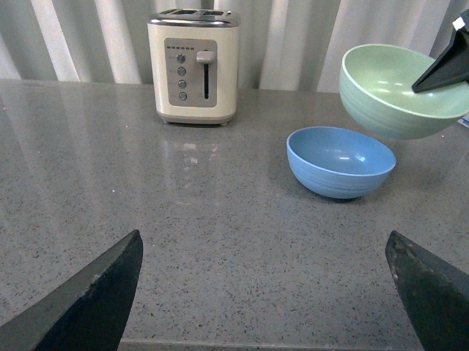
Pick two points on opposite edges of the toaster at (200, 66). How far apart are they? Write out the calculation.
True size ≈ 14.4 cm
Edge pixels: (151, 64), (236, 68)
Size in pixels = √((236 − 151)² + (68 − 64)²) = 85 px
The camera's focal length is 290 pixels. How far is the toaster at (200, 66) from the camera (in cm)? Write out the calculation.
Depth = focal length × true size ÷ size in pixels = 290 × 14.4 ÷ 85 = 49.1 cm
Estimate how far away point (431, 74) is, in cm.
35.8
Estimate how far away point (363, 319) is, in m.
0.235
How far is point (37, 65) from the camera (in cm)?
79.6
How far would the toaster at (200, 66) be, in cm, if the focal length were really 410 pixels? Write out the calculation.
Depth = focal length × true size ÷ size in pixels = 410 × 14.4 ÷ 85 = 69.5 cm
